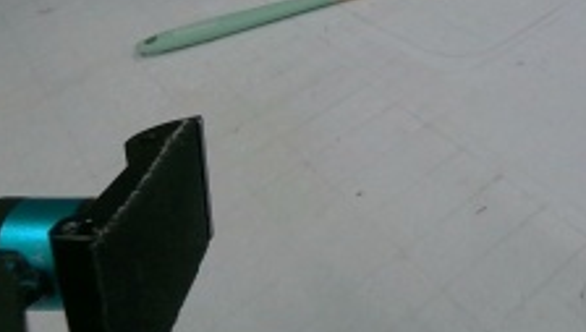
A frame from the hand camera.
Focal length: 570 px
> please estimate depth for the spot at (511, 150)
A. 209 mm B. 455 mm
A
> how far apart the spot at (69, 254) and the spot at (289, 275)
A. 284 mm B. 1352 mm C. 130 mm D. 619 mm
C
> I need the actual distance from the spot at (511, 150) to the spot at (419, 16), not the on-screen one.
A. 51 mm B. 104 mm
B
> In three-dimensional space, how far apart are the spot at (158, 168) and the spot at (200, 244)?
20 mm
